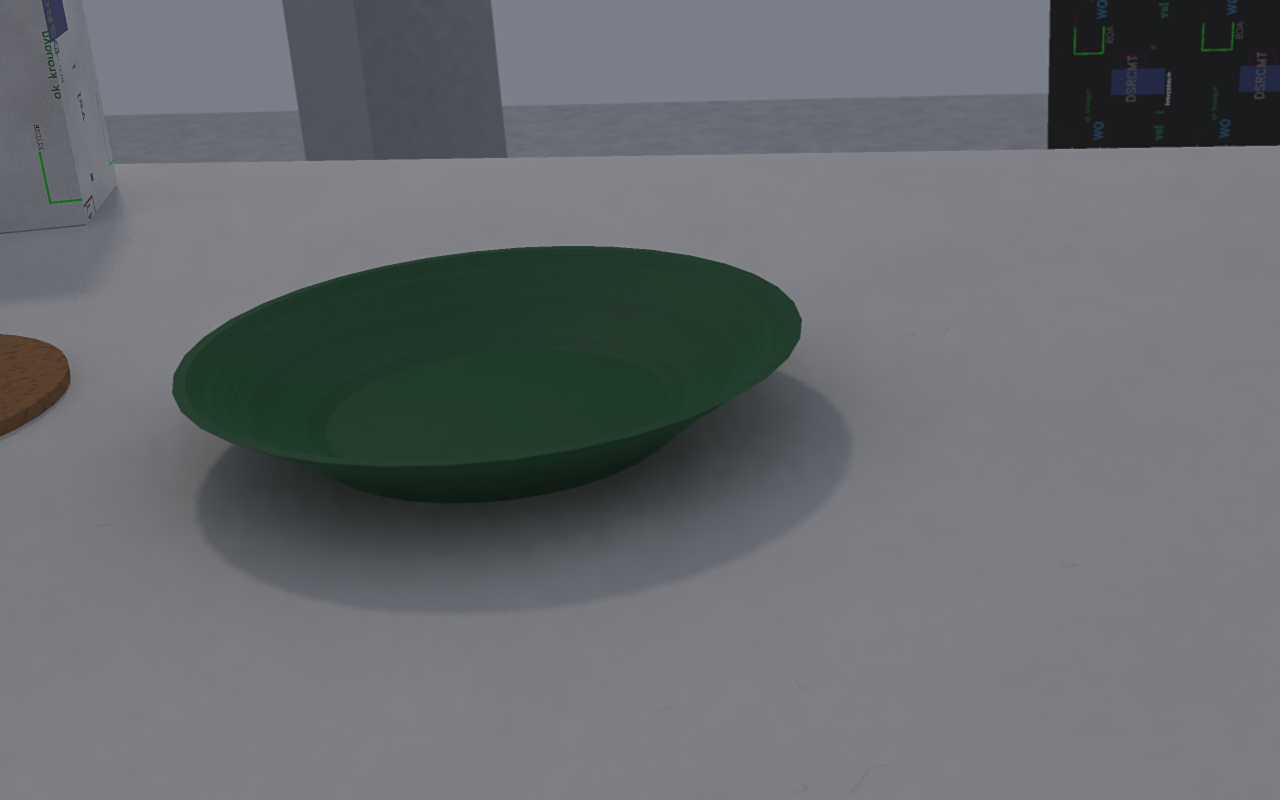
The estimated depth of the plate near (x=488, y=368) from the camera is 17.8 in.
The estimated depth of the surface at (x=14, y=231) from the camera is 25.2 in.
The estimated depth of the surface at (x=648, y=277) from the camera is 18.4 in.
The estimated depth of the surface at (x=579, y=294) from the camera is 18.6 in.
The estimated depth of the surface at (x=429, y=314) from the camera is 18.6 in.
